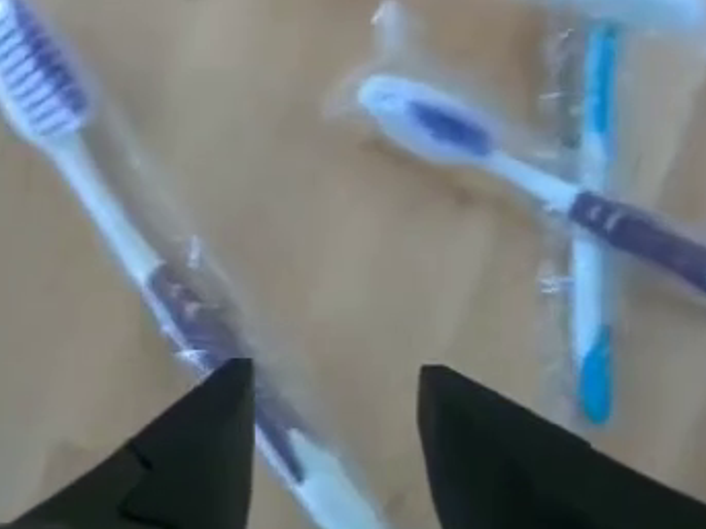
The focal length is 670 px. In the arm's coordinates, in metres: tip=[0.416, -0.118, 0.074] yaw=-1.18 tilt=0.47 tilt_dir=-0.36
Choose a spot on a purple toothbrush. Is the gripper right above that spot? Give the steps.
Purple toothbrush: at (165, 289)
Where the gripper would land: (244, 349)
Gap right in the picture ≈ -0.020 m
Gap up in the picture ≈ 0.016 m
Picture right, in the arm's axes = (cos(yaw), sin(yaw)) = (cos(-1.18), sin(-1.18)) = (0.381, -0.925)
Picture up, in the arm's axes = (-sin(yaw), cos(yaw)) = (0.925, 0.381)
Move = gap right × picture right + gap up × picture up = -0.020 × (0.381, -0.925) + 0.016 × (0.925, 0.381) = (0.007, 0.025) m
New position = tip + move = (0.416, -0.118) + (0.007, 0.025) = (0.423, -0.093) m
Length of the move = √(0.007² + 0.025²) = 0.026 m
Lined up (within 0.02 m)? 0.026 ≥ 0.02, so no
